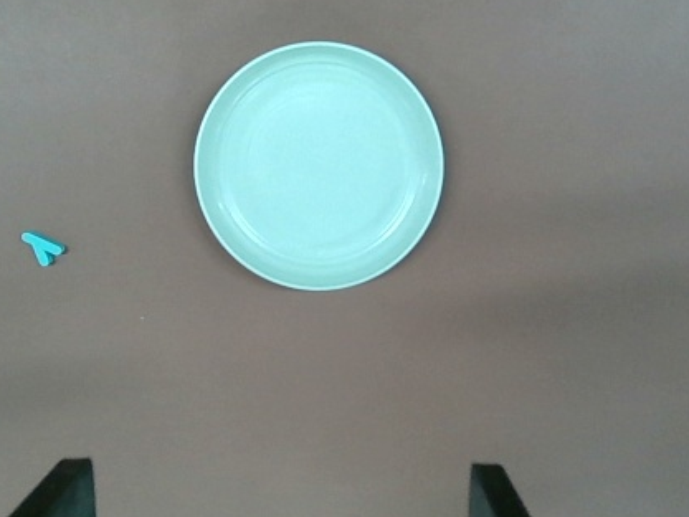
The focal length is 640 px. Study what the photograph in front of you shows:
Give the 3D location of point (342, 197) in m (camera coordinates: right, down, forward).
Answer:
(-0.002, -0.051, 0.532)

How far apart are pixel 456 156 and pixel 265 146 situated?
0.158 meters

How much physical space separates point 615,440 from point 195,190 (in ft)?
1.456

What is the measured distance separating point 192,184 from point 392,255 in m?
0.176

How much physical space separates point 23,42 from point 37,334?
0.248 m

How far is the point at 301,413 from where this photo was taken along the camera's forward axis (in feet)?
1.915

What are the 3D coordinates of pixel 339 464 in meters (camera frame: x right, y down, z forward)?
(-0.005, 0.192, 0.598)

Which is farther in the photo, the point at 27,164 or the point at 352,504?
the point at 352,504

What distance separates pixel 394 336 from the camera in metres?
0.568

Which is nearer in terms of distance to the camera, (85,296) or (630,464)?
(85,296)

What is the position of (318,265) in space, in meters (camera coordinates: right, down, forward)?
(-0.022, 0.005, 0.538)

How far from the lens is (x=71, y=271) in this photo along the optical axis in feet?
1.786

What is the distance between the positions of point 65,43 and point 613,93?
1.462 feet

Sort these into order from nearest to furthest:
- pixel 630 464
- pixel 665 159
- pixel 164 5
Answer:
pixel 164 5, pixel 665 159, pixel 630 464

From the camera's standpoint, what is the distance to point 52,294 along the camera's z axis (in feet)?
1.800

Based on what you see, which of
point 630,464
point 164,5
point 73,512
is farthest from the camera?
point 630,464

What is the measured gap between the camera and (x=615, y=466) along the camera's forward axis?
0.607m

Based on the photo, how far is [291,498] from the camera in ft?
1.985

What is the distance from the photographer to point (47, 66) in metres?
0.503

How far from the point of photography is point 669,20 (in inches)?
20.15

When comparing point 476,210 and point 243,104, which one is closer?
point 243,104

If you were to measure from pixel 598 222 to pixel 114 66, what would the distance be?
1.386ft

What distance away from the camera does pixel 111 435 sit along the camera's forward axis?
58.3 cm
